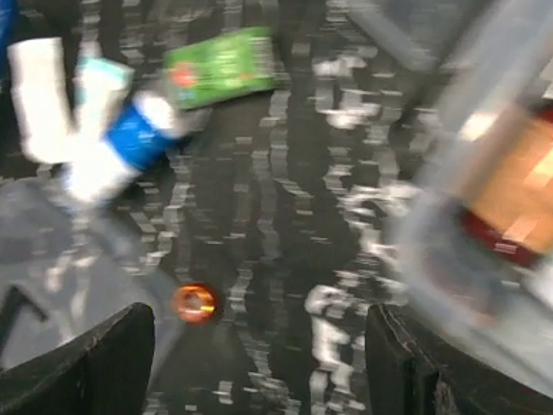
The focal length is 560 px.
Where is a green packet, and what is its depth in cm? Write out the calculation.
Pixel: (228, 66)
Opposite edges: (166, 81), (273, 55)
Size in the image = √((273 − 166)² + (81 − 55)²) = 110 px
Actual size ≈ 6.6 cm
Depth = focal length × actual size / size in the image = 560 × 6.6 / 110 = 33.6 cm
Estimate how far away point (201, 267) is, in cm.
36.9
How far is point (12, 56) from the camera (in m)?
0.413
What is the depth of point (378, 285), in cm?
32.3
